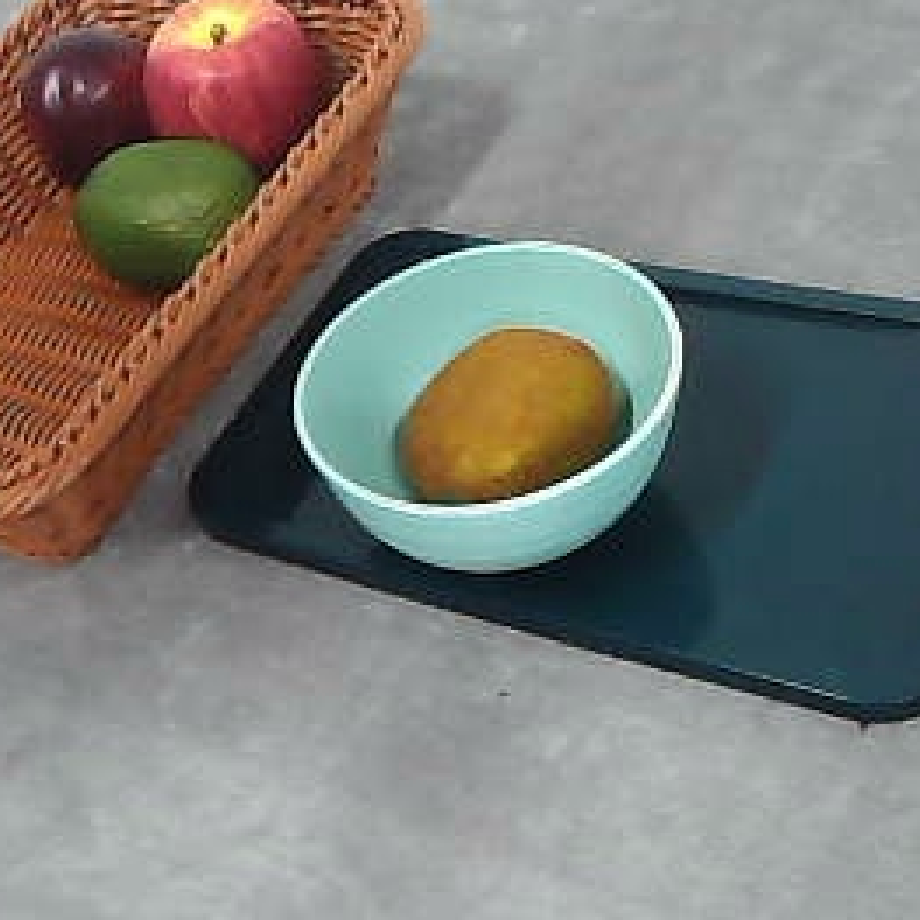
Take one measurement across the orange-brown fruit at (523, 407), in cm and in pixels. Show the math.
Actual size ~ 7.1 cm
Edges: (404, 467), (608, 365)
Size in the image = sqrt((608 - 404)**2 + (467 - 365)**2) = 228 px
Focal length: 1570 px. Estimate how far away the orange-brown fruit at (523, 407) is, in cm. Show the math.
Depth = focal length * actual size / size in the image = 1570 * 7.1 / 228 = 48.9 cm
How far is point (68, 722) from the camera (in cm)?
51.9
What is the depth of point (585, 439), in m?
0.486
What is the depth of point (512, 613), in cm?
49.5
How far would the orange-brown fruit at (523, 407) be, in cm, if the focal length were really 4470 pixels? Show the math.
Depth = focal length * actual size / size in the image = 4470 * 7.1 / 228 = 139.2 cm
